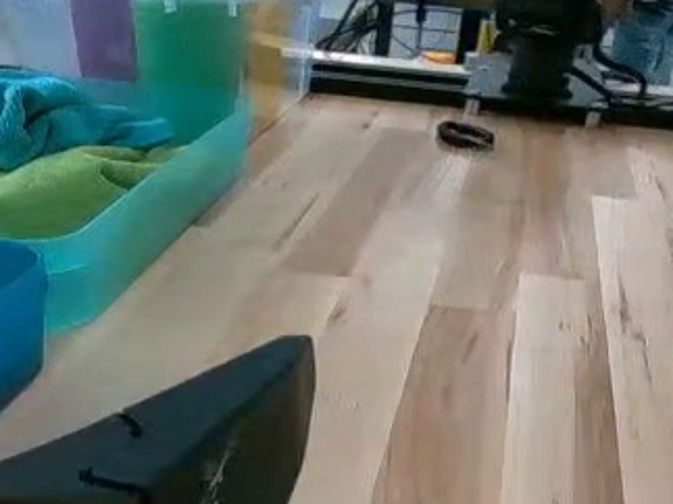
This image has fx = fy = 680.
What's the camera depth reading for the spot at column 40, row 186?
About 0.438 m.
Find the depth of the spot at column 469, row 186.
Close to 0.570 m.
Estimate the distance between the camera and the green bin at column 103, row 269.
0.401 m or so.
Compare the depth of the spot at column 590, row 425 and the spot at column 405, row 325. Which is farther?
The spot at column 405, row 325 is more distant.
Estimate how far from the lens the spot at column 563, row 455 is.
About 0.316 m.
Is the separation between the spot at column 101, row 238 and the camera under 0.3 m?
Nope.
